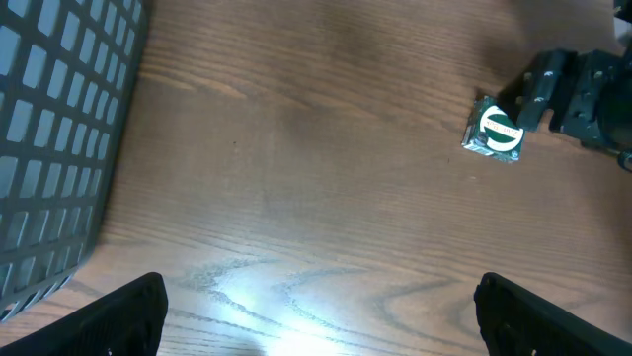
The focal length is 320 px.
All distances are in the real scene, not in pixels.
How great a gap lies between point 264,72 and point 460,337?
400 mm

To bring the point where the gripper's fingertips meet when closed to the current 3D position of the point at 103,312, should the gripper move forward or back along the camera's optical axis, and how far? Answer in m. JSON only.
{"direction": "back", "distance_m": 0.026}

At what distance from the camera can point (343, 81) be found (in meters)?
0.40

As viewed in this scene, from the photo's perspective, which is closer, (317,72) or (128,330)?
(128,330)

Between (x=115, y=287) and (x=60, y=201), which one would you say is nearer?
(x=60, y=201)

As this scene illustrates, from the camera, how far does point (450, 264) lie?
1.286ft

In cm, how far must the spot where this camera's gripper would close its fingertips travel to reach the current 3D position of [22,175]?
23.2

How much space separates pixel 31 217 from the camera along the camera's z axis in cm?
22.9

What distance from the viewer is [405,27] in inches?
16.07

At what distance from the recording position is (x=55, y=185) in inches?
9.85

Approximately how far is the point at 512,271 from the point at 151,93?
489 millimetres

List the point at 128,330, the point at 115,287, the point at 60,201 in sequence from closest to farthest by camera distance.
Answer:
1. the point at 128,330
2. the point at 60,201
3. the point at 115,287

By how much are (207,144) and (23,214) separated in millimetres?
185

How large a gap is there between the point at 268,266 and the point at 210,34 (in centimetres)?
28.6

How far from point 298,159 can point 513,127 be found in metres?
0.26

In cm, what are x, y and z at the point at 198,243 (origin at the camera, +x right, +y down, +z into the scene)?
(-13.8, 7.5, 36.9)

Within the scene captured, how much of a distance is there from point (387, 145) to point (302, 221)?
0.14 m

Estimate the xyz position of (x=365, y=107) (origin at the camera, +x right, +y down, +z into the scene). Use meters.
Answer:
(0.058, -0.088, 0.396)

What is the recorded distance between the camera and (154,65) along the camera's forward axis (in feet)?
1.24

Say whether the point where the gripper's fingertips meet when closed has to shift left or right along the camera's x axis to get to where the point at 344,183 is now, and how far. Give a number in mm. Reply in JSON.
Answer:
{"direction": "right", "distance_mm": 31}

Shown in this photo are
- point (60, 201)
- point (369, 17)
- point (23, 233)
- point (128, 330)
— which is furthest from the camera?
point (369, 17)

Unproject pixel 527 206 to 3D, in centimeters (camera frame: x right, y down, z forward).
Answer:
(26.6, 3.5, 40.5)

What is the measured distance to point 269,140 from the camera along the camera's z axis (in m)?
0.38

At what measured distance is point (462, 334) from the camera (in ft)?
1.27

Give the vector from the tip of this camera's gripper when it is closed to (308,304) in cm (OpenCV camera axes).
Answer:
(-1.1, 11.3, 28.0)

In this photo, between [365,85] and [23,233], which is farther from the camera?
[365,85]

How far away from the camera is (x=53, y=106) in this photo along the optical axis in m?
0.23
